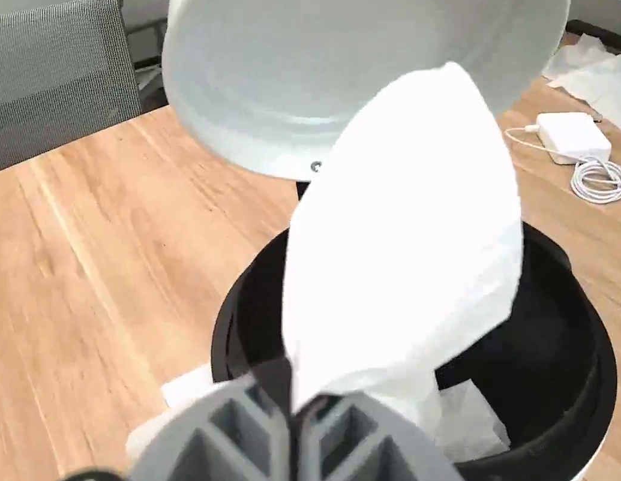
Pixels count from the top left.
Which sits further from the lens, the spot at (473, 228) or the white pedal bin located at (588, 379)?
The white pedal bin located at (588, 379), it's more distant.
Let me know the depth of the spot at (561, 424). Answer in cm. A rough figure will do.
Somewhere near 20 centimeters.
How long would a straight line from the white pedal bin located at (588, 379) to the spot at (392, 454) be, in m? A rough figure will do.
Approximately 0.15 meters.
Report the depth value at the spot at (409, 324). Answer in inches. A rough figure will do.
Its depth is about 5 inches.
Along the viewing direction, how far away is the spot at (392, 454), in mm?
It's about 93 millimeters away.
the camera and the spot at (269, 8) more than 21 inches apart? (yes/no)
No.
